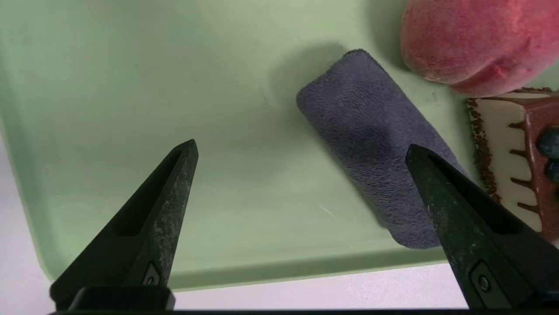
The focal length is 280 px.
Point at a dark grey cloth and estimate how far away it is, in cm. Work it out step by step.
Pixel: (361, 114)
Edge pixels: (353, 178), (429, 122)
Apparent span = √((429 - 353)² + (178 - 122)²) = 94 px
Real span ≈ 5.0 cm
Depth = focal length × real span / apparent span = 280 × 5.0 / 94 = 14.9 cm
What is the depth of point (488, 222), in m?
0.08
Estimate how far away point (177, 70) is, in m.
0.18
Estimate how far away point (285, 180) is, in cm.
19.3
